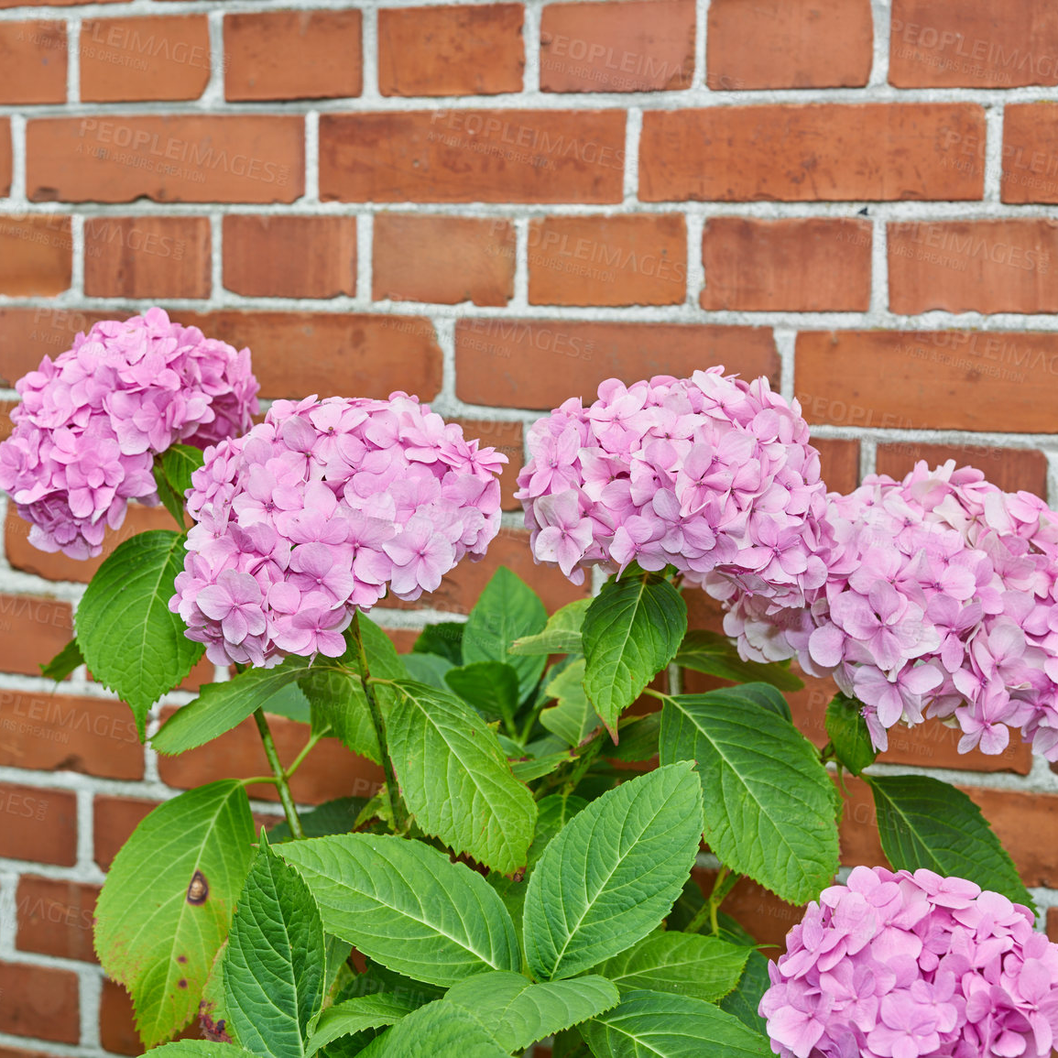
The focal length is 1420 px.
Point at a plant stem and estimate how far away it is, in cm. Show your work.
Location: (278, 774)
Endpoints: (257, 709), (299, 839)
Apparent span = √((299 − 257)² + (839 − 709)²) = 137 px
True span ≈ 7.4 cm
Distance = focal length × true span / apparent span = 1420 × 7.4 / 137 = 76.7 cm
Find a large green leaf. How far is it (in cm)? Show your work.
Location: (173, 903)
Endpoints: (138, 1033), (212, 782)
Apparent span = √((212 − 138)² + (1033 − 782)²) = 262 px
True span ≈ 13.4 cm
Distance = focal length × true span / apparent span = 1420 × 13.4 / 262 = 72.6 cm
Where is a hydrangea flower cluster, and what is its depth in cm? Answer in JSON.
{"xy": [943, 611], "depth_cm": 66.3}
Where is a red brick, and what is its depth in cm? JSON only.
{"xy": [980, 379], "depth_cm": 84.8}
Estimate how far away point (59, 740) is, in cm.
101.6
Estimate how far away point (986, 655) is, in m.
0.663
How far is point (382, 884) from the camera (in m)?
0.614
